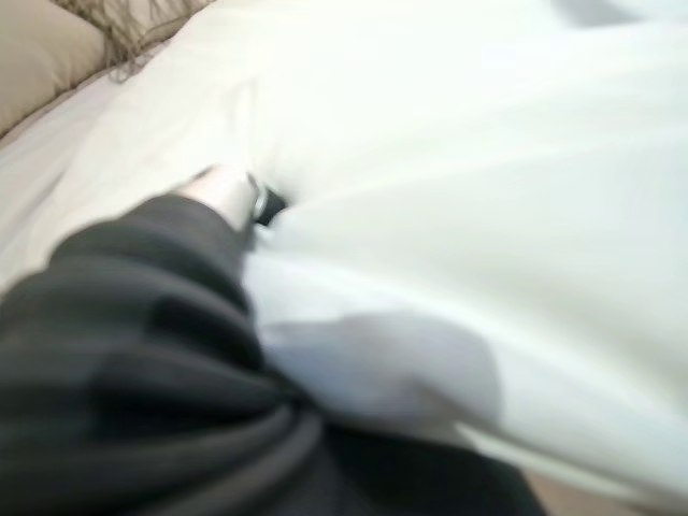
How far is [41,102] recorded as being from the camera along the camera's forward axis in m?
0.637

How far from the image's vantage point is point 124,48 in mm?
773

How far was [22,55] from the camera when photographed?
627 millimetres

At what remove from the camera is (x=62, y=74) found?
676mm

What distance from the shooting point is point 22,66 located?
2.031 feet

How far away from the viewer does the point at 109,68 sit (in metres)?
0.758
